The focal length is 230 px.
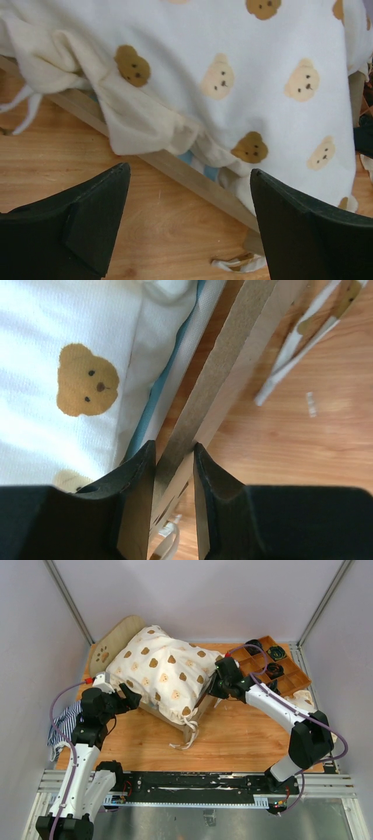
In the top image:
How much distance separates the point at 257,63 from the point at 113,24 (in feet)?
0.393

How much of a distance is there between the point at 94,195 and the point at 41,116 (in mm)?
255

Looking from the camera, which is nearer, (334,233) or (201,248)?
(334,233)

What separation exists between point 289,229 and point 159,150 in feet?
0.524

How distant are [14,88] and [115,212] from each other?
26.6cm

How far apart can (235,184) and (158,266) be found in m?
0.173

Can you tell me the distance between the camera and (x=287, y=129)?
215 mm

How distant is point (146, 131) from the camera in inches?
7.78

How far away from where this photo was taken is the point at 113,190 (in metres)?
0.118

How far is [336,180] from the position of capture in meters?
0.249

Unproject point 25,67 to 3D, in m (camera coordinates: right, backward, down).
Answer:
(-0.124, -0.169, -0.056)

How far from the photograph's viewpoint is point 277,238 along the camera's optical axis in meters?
0.100

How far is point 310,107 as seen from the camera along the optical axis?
0.714 feet

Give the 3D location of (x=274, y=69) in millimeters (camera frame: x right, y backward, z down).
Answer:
(74, -198, -64)

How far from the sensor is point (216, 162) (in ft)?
0.780

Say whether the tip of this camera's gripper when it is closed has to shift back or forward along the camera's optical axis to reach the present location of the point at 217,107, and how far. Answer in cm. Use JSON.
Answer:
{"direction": "forward", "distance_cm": 4.9}

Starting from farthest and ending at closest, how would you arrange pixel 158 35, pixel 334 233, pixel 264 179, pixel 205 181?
1. pixel 205 181
2. pixel 158 35
3. pixel 264 179
4. pixel 334 233

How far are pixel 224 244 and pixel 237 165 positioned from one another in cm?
19.7

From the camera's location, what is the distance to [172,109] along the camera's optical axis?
0.205 metres

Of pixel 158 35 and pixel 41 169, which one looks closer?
pixel 158 35

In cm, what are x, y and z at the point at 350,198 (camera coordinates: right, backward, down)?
(19.1, -26.7, 6.7)

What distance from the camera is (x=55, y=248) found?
0.224 ft

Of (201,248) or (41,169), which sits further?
(201,248)

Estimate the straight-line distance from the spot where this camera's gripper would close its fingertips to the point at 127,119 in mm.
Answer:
80

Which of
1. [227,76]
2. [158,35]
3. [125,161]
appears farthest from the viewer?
[125,161]

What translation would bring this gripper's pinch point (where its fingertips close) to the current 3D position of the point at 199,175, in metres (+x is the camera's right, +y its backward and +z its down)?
(0.010, -0.089, 0.017)

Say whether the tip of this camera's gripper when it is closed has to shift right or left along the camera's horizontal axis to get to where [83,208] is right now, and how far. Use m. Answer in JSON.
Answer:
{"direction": "left", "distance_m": 0.040}
